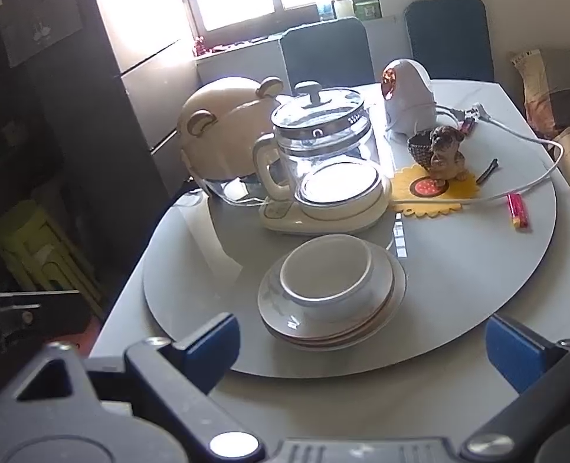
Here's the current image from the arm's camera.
the depth at pixel (264, 183)? [m]

0.74 metres

How far away does pixel (56, 39) sit from the point where this was shot? [m]

1.47 metres

What depth does the camera see pixel (408, 398) at? [m]

0.47 metres

Between pixel (242, 148) and pixel (373, 42), which is nearer the lens?

pixel (242, 148)

Can you measure pixel (56, 39) to pixel (448, 52)? [m]

1.63 metres

How much further away from here is pixel (245, 66) than pixel (448, 52)? [m]

0.28 metres

